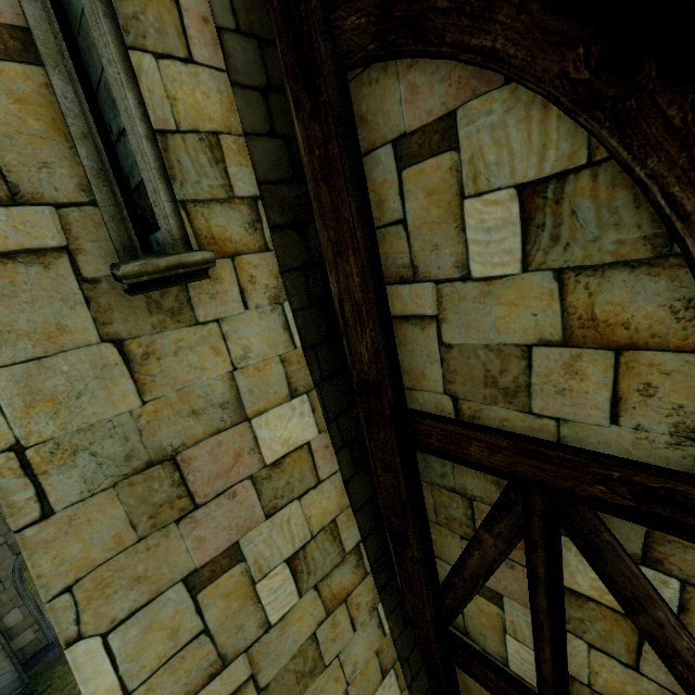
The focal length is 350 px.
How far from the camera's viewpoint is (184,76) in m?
2.02

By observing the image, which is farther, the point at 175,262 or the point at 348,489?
the point at 348,489

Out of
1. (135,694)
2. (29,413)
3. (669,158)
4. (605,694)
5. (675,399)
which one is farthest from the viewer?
(605,694)

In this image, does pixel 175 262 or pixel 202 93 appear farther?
pixel 202 93

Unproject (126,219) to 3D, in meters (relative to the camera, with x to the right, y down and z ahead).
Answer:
(-1.20, -0.69, 1.88)

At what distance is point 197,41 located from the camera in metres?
2.06

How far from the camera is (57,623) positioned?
5.59ft

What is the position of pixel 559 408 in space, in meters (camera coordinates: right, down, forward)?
(1.15, 0.33, 1.89)

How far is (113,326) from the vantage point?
6.11 ft

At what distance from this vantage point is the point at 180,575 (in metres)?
2.08

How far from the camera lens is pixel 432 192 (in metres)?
1.97

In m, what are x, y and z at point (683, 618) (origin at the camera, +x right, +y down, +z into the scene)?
(1.75, 1.41, 1.81)

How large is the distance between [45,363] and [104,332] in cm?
28

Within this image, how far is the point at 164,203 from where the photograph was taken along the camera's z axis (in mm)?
1962

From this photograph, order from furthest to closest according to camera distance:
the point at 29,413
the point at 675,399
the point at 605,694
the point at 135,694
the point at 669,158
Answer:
the point at 605,694
the point at 135,694
the point at 29,413
the point at 675,399
the point at 669,158

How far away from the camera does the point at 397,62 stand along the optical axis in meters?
1.86

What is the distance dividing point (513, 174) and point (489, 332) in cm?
83

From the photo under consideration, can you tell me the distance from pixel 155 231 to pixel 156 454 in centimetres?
131

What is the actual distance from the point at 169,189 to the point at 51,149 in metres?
0.51

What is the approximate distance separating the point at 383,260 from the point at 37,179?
1873mm

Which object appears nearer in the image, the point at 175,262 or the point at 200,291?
the point at 175,262

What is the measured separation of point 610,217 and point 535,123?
0.53 meters

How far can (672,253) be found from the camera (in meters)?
1.37
